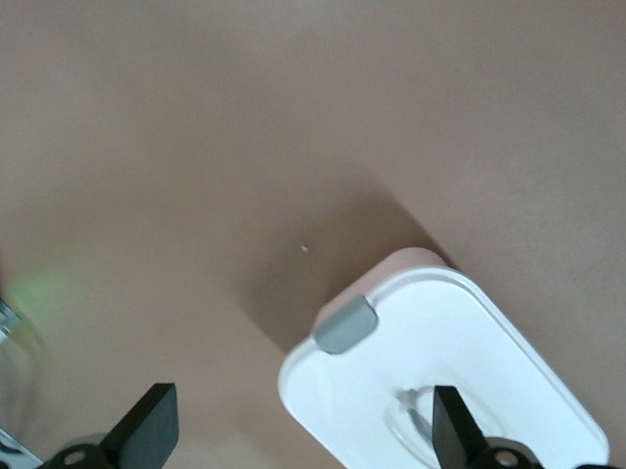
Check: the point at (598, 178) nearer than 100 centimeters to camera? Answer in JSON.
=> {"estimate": true}
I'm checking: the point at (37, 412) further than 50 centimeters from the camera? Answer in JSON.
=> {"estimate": true}
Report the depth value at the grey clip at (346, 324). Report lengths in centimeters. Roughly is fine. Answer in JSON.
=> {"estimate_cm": 41}
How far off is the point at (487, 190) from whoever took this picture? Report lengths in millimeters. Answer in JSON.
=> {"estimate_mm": 513}
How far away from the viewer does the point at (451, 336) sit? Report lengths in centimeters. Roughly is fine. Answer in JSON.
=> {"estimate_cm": 40}
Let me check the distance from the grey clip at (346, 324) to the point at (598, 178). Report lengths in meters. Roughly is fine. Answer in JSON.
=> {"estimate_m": 0.35}
